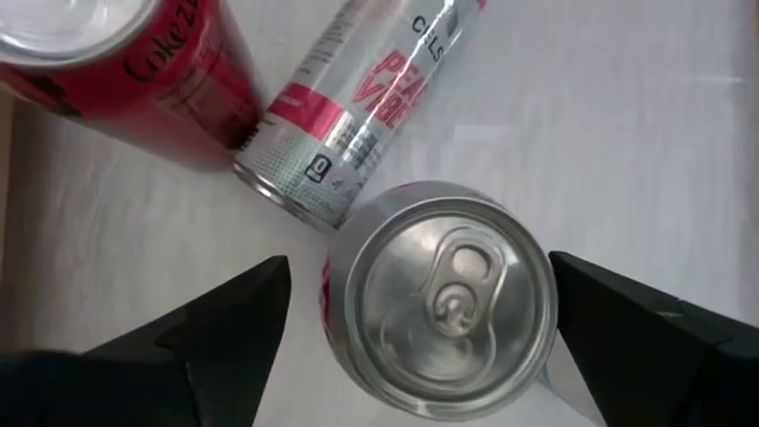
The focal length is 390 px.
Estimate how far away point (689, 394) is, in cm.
6.3
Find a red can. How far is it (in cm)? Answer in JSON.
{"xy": [131, 71], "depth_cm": 9.7}
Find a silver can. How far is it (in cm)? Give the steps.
Pixel: (355, 107)
Endpoints: (306, 56), (403, 119)
Apparent size = sqrt((403 - 306)**2 + (119 - 56)**2) = 116 px
Actual size ~ 5.0 cm
Distance from the camera = focal length * actual size / apparent size = 390 * 5.0 / 116 = 16.8 cm
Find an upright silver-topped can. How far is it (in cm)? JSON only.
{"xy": [439, 300], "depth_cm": 8.9}
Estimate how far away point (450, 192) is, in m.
0.09
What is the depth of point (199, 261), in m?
0.20
